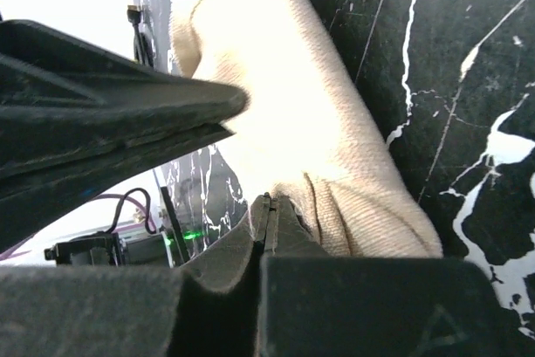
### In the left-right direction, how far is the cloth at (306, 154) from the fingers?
1.3 cm to the right

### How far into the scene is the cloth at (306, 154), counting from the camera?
11.3 cm

